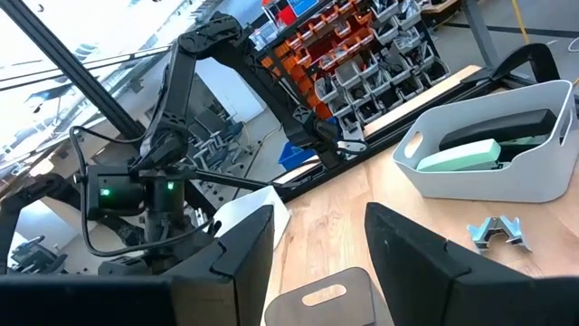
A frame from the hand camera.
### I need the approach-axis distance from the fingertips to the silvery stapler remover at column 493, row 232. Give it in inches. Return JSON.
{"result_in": 7.3}

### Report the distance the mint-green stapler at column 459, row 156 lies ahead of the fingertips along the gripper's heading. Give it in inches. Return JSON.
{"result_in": 11.2}

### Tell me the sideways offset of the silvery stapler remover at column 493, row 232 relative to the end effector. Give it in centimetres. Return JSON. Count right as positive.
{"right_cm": 21.7}

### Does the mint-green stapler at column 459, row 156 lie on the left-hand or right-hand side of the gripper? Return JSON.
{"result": "right"}

